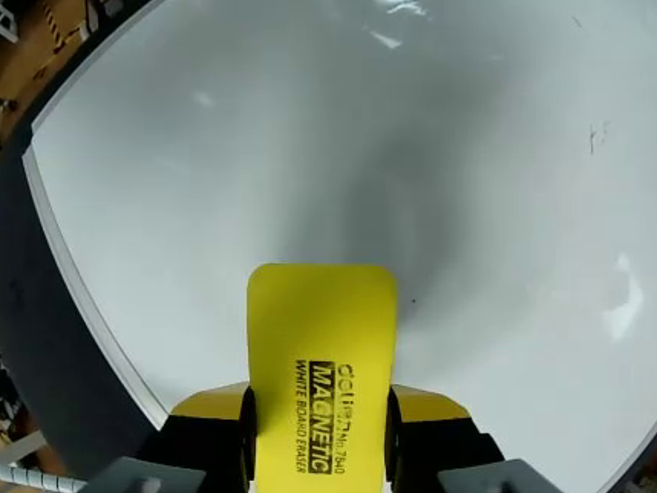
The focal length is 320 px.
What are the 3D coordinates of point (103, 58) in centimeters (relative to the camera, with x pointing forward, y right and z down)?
(18.4, -18.4, -15.6)

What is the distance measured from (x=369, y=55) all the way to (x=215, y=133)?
0.104 meters

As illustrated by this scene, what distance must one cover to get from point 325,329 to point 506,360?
0.127 meters

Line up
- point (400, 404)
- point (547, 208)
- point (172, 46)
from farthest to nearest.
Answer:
point (172, 46)
point (547, 208)
point (400, 404)

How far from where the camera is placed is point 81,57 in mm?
187

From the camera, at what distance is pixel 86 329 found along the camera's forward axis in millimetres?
170

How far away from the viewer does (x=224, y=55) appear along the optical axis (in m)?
0.176

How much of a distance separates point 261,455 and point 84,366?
171mm

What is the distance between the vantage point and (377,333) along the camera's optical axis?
92mm

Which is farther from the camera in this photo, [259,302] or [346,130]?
[346,130]

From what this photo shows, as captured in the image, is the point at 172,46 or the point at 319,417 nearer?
the point at 319,417

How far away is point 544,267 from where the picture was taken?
15.7cm

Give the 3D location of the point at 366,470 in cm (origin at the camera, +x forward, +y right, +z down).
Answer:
(8.7, 1.3, 7.4)

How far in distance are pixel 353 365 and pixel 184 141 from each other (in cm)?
15.9

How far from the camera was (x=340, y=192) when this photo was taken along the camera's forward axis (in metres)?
0.167

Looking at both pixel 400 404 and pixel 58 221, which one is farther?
pixel 58 221

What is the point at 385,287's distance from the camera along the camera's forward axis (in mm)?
94

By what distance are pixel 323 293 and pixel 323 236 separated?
0.243ft

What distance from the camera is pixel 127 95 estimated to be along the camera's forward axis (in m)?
0.179

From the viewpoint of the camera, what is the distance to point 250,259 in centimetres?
16.7

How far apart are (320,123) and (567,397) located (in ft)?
0.760

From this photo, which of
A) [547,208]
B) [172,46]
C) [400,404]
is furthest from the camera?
[172,46]

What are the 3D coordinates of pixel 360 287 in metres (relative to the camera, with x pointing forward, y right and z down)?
(0.094, 0.009, 0.012)
